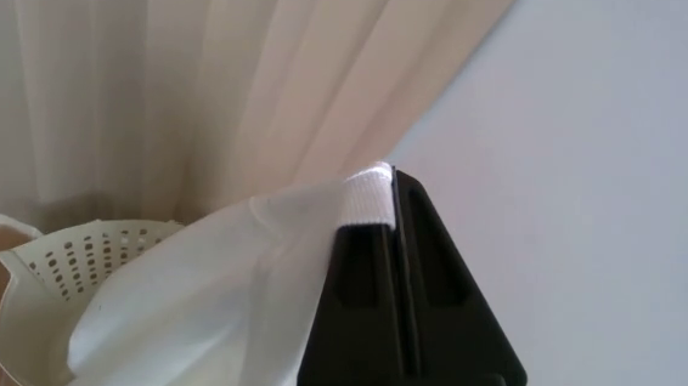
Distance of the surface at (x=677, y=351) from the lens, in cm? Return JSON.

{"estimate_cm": 52.6}

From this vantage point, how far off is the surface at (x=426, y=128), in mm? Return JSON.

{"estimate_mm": 1003}

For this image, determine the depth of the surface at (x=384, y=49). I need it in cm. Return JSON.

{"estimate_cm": 82.1}

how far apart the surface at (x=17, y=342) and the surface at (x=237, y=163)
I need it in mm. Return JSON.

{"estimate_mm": 569}

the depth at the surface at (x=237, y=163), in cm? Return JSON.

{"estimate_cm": 104.4}

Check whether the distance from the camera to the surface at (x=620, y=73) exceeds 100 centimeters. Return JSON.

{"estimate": false}

